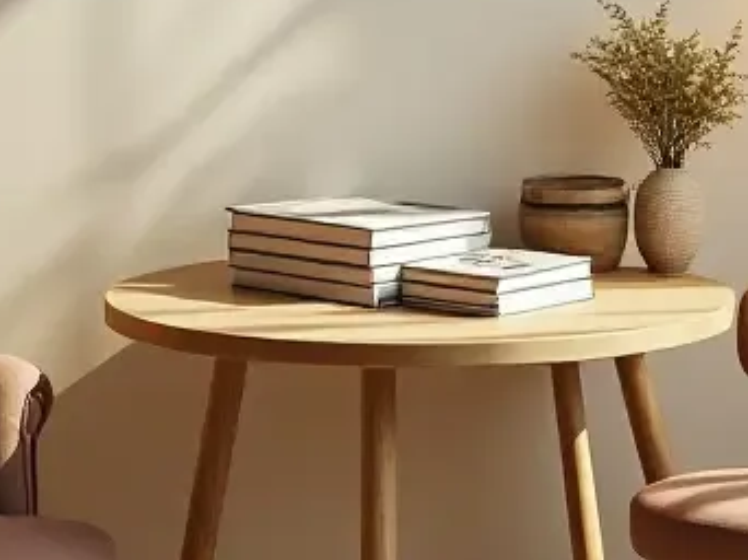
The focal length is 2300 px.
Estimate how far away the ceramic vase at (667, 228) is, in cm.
342.0
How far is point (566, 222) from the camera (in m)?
3.441
